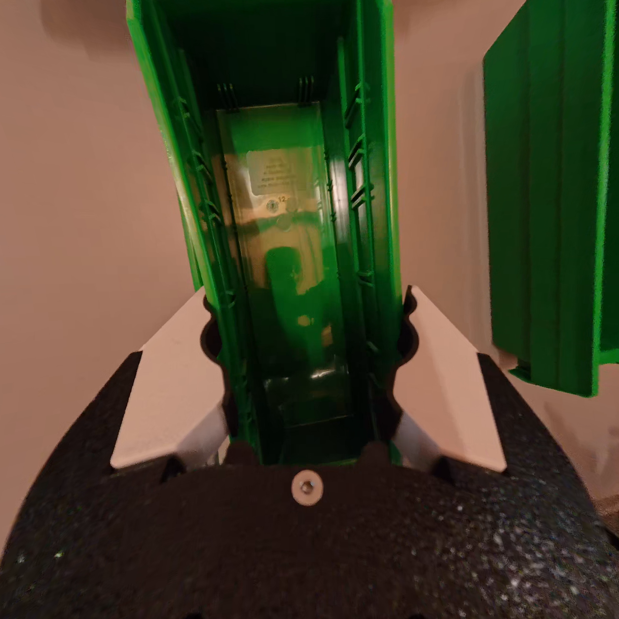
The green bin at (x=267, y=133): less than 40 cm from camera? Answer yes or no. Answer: Yes.
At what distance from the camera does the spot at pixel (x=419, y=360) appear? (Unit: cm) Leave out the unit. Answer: 8
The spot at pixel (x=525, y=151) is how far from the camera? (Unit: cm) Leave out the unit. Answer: 20
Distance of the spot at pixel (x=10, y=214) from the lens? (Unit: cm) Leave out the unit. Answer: 22
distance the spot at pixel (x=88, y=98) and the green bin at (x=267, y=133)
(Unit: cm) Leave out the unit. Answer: 16
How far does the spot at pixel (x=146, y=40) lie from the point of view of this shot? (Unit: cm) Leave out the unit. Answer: 10
